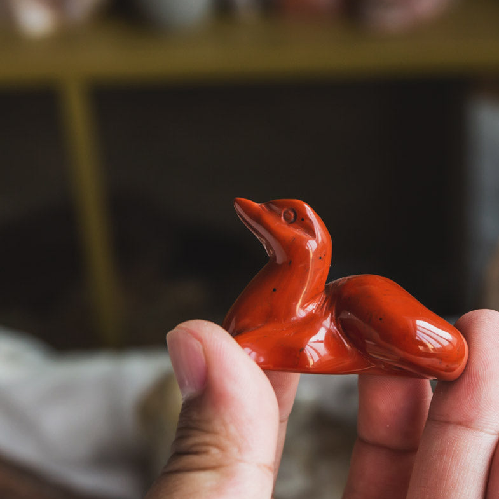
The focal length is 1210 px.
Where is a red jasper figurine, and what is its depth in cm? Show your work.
Position in the image: (332, 309)
Edge pixels: (234, 206), (456, 377)
Span in pixels = sqrt((456 - 234)**2 + (377 - 206)**2) = 280 px
Real span ~ 5.7 cm
Depth = focal length * real span / span in pixels = 1210 * 5.7 / 280 = 24.6 cm
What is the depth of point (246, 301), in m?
0.247
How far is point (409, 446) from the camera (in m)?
0.274
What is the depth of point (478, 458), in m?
0.249
